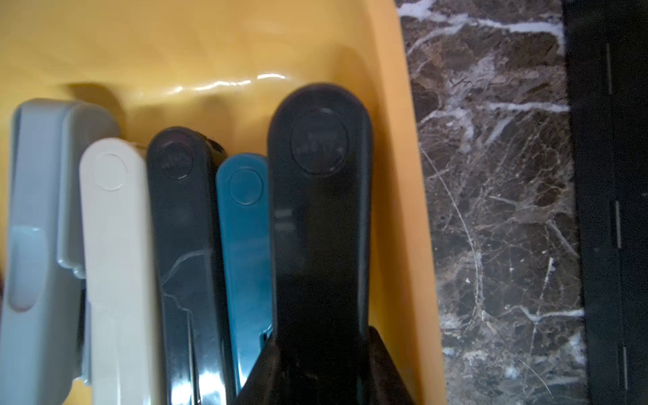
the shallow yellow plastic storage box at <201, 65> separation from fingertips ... 13.8cm
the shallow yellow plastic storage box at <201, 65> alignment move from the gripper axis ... 6.4cm to the left, 9.7cm up
